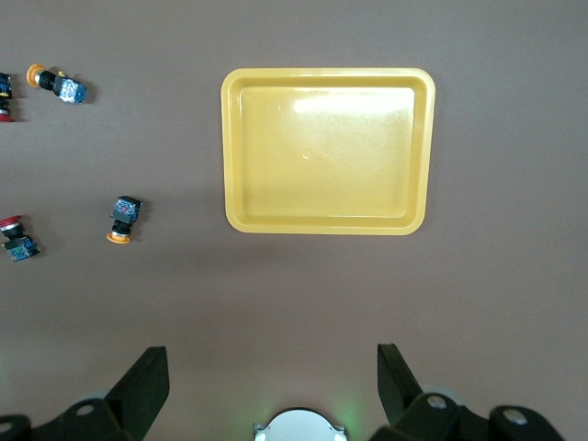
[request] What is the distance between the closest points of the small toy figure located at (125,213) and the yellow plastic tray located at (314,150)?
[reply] Approx. 15.3 cm
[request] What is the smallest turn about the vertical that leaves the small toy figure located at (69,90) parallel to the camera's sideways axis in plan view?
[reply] Approx. 24 degrees
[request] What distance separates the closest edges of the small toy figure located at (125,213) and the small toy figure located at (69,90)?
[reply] Approx. 16.4 cm
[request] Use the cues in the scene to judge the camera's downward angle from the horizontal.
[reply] Approx. 76 degrees
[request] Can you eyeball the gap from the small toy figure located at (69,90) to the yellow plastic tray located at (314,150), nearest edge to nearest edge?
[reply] Approx. 23.4 cm
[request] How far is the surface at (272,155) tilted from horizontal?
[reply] Approx. 0 degrees
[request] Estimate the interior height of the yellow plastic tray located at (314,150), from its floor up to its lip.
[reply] Approx. 2.6 cm
